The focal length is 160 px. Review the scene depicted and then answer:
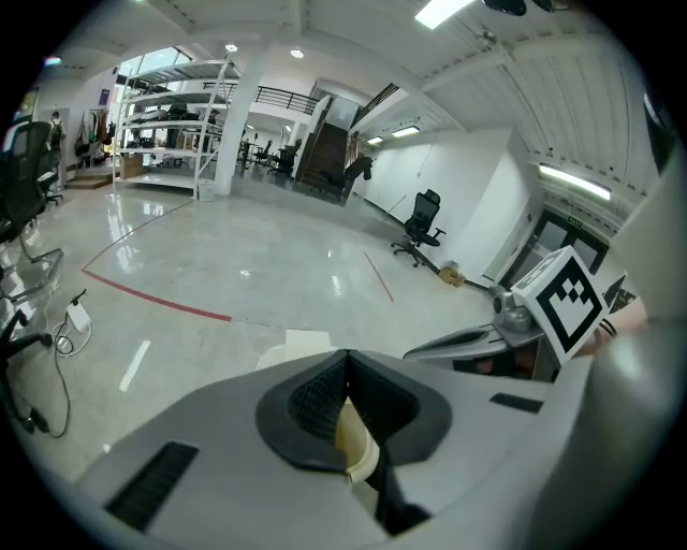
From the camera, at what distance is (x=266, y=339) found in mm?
676

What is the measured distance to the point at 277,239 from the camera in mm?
1515

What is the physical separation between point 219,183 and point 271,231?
4.768 ft

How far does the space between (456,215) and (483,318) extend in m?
1.678

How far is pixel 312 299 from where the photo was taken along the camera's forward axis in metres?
1.021

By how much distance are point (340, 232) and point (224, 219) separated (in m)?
1.531

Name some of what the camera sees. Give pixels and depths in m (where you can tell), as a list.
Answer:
- glossy grey floor (268, 269): 1.093 m
- black office chair (421, 220)

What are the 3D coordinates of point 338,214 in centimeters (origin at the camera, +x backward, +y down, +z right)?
(-269.0, -102.2, -10.1)

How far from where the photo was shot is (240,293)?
2.700 feet

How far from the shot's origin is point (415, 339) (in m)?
1.043

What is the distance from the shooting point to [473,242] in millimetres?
2302

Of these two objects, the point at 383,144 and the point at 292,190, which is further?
the point at 383,144

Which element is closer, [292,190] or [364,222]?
[292,190]

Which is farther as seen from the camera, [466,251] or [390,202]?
[390,202]

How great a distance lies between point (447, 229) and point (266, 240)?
8.976 feet

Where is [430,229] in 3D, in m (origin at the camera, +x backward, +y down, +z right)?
(-2.812, -0.843, 1.647)

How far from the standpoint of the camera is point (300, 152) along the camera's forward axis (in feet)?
11.125

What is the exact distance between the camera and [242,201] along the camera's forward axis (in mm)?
2043
